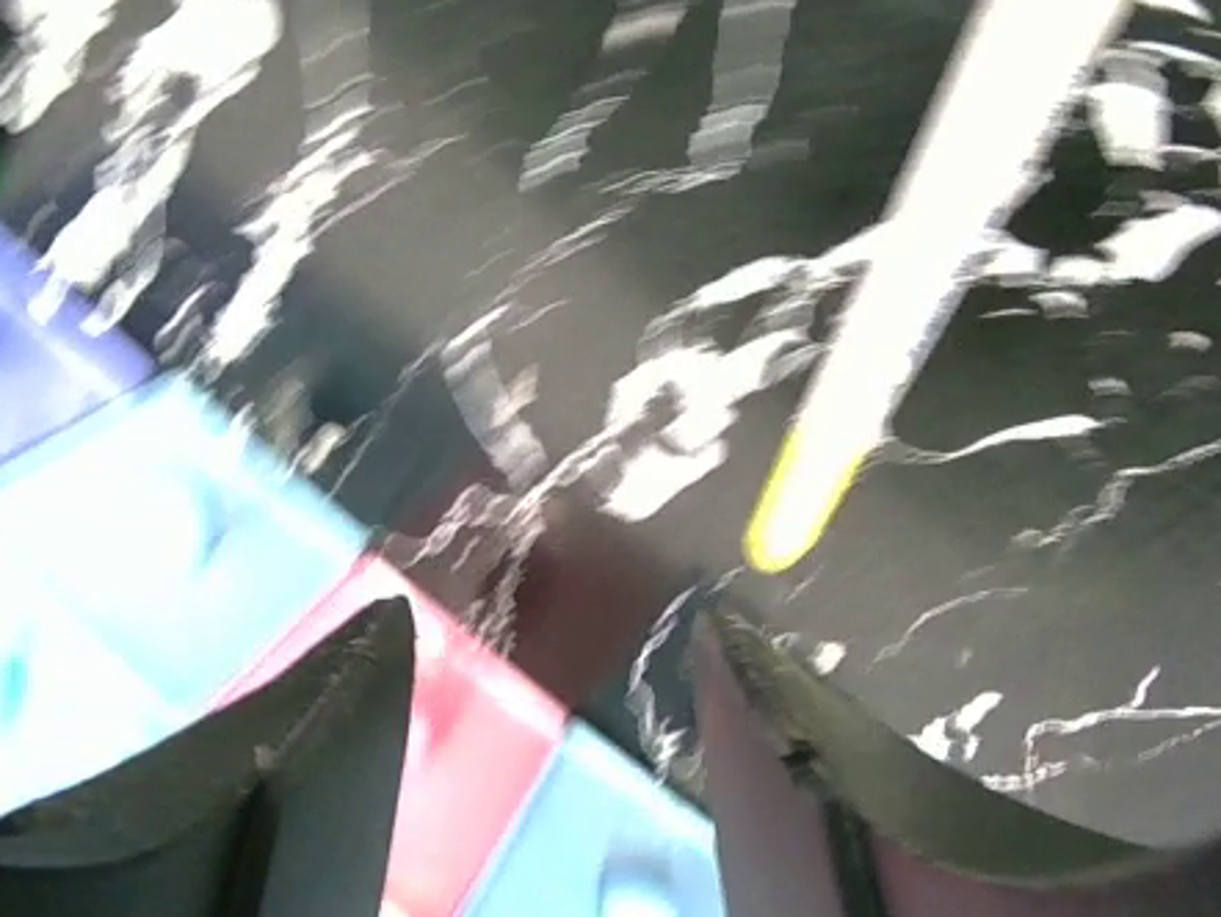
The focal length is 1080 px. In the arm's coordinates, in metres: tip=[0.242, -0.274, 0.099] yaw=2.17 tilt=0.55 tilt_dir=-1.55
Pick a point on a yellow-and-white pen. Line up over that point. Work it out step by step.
Yellow-and-white pen: pixel (1051, 9)
Where the gripper would land: (759, 376)
Offset right in the picture ≈ 0.038 m
Offset up in the picture ≈ 0.072 m
Picture right, in the arm's axes = (cos(yaw), sin(yaw)) = (cos(2.17), sin(2.17)) = (-0.564, 0.826)
Picture up, in the arm's axes = (-sin(yaw), cos(yaw)) = (-0.826, -0.564)
Move = offset right × picture right + offset up × picture up = 0.038 × (-0.564, 0.826) + 0.072 × (-0.826, -0.564) = (-0.081, -0.009) m
Goal = tip + move = (0.242, -0.274) + (-0.081, -0.009) = (0.161, -0.283) m
Length of the move = √((-0.081)² + (-0.009)²) = 0.081 m
Lined up before moving (within 0.02 m)? 0.081 ≥ 0.02, so no
